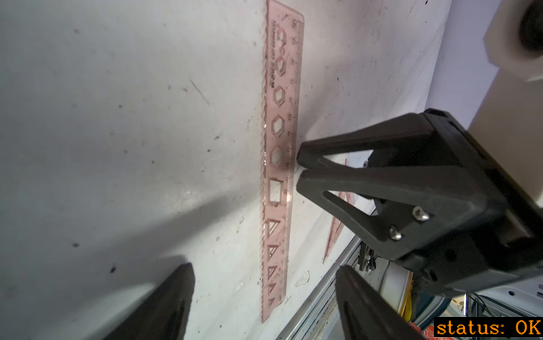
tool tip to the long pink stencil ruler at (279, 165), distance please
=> Approximately 0.06 metres.
